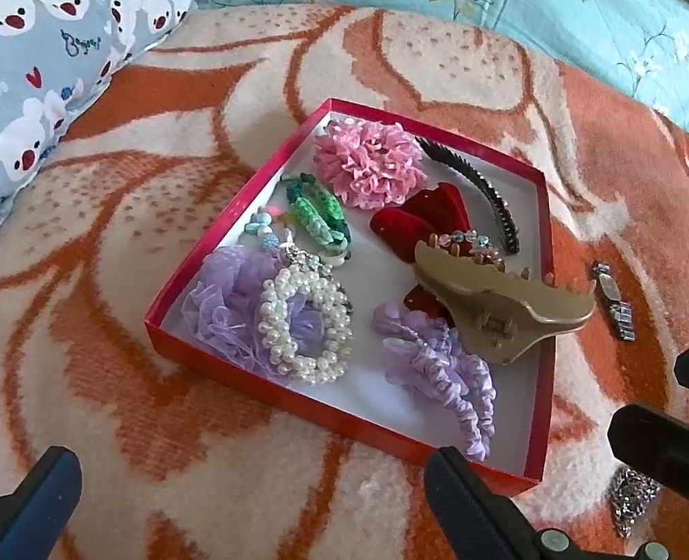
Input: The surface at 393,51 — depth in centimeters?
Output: 47.5
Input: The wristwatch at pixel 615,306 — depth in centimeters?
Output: 31.2
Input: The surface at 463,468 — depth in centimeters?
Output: 9.3
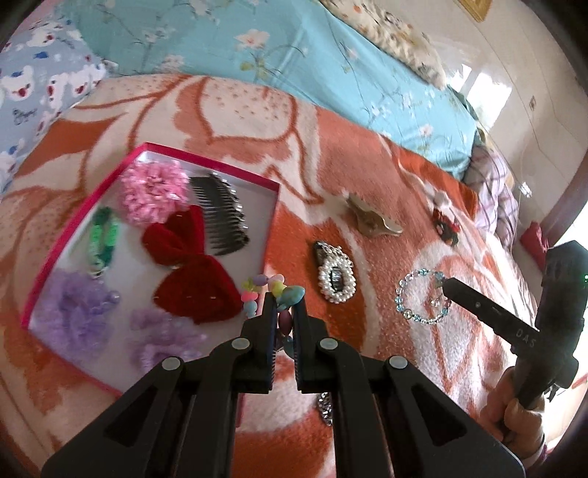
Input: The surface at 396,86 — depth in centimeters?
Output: 45.0
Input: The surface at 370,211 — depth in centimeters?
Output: 33.8
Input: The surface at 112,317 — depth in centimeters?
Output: 14.8
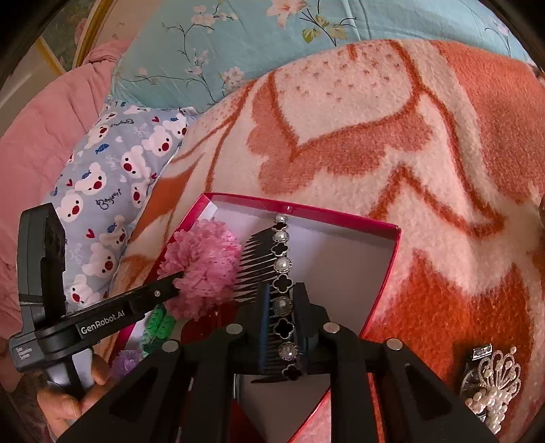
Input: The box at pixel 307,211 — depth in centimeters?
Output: 14.6
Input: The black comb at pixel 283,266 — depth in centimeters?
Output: 13.2
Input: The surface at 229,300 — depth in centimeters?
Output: 14.6
